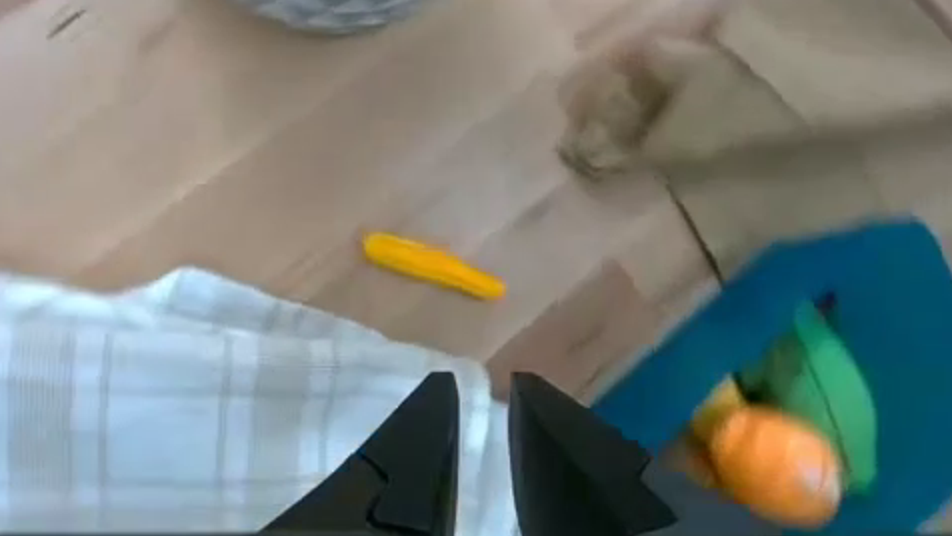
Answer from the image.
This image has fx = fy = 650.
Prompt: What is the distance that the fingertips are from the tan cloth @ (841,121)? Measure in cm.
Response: ~32.3 cm

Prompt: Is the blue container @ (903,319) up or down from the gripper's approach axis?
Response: down

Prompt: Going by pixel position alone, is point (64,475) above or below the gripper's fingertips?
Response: below

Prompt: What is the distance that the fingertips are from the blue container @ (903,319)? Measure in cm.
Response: ~29.2 cm

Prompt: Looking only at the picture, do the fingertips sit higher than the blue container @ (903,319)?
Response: no

